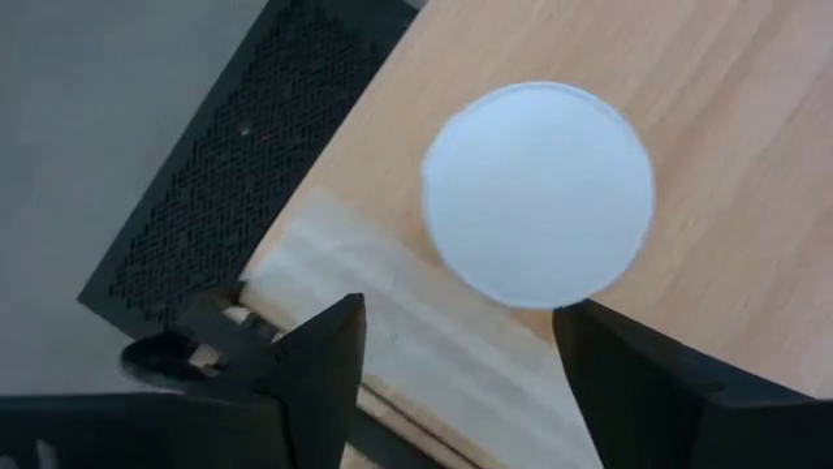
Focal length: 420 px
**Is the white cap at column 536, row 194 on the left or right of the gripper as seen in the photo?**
Right

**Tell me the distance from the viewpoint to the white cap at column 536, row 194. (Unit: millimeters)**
~79 millimeters

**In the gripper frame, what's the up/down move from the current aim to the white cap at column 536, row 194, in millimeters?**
Up 36 millimeters

